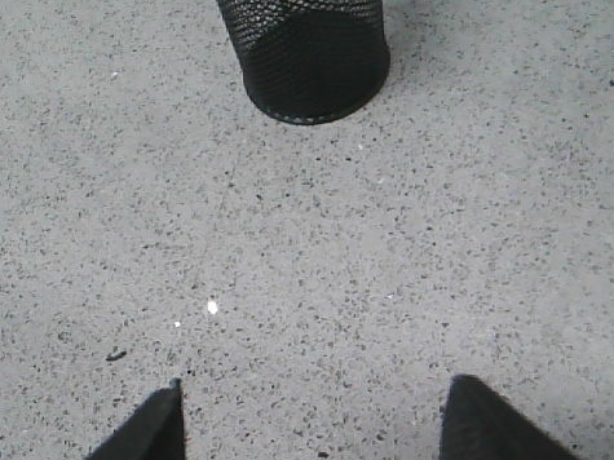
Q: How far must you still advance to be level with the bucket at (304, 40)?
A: approximately 21.4 cm
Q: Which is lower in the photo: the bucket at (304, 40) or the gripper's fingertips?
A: the gripper's fingertips
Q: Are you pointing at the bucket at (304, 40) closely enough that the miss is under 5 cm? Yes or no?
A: no
